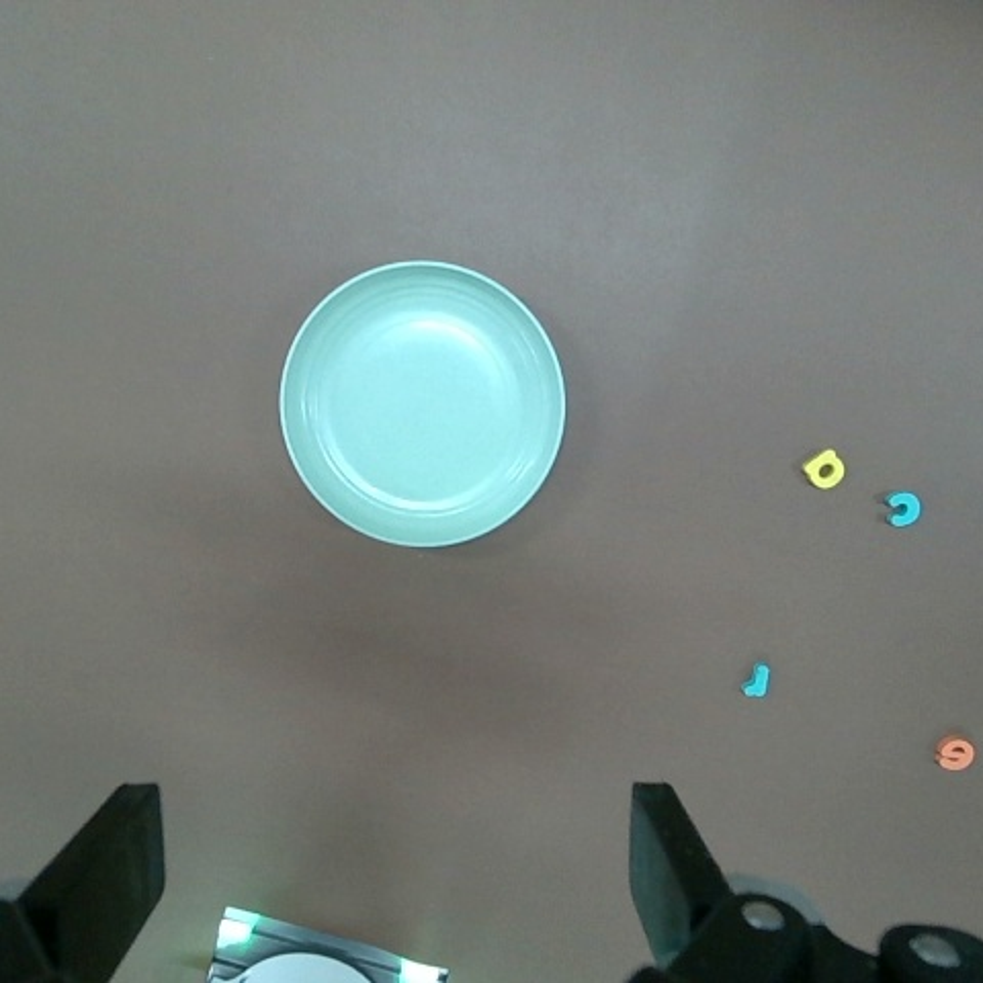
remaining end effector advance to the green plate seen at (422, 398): 16.3in
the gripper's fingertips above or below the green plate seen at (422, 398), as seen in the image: below
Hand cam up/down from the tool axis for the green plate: up
